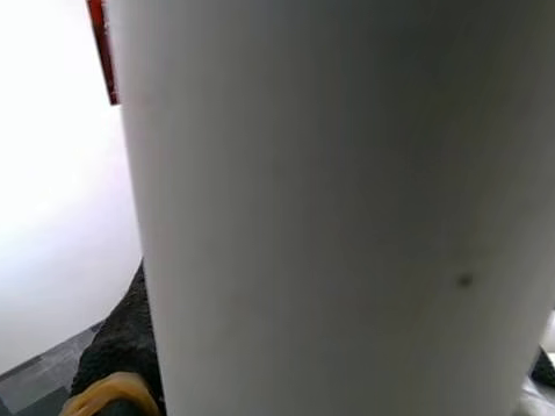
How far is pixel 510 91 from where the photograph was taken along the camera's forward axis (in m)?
0.04

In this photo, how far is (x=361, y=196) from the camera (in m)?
0.05

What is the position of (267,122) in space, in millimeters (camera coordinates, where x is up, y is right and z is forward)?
(8, -1, 47)

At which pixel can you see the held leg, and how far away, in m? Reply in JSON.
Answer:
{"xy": [343, 203], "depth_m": 0.049}

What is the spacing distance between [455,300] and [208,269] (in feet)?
0.09

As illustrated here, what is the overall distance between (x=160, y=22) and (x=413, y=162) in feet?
0.10

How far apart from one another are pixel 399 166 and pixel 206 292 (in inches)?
1.06

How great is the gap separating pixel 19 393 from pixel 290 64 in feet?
1.42

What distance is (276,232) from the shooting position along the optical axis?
51 mm

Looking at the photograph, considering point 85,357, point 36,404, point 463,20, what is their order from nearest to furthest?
point 463,20, point 85,357, point 36,404

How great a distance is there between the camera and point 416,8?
0.04 metres

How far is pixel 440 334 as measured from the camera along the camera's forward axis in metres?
0.06

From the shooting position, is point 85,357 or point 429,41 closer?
point 429,41

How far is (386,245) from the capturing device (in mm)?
50

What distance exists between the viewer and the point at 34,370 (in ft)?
1.33

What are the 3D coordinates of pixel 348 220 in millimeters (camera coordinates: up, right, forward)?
(-1, 7, 49)

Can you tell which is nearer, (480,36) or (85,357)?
(480,36)

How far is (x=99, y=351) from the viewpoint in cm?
6.8
